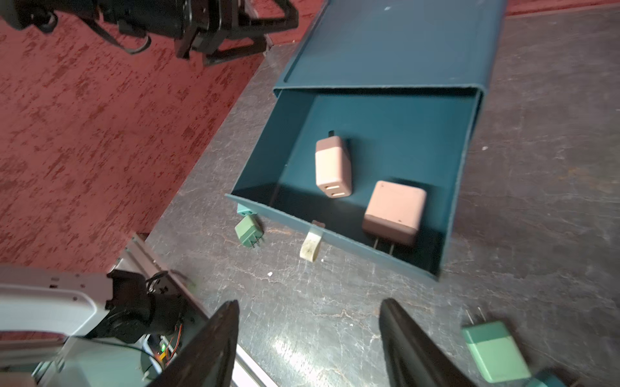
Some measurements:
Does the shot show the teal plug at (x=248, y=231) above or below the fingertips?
above
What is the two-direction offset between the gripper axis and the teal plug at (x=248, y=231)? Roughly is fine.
left by 11 cm; down by 17 cm
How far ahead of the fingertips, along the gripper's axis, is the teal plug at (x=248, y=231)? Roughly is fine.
around 28 cm
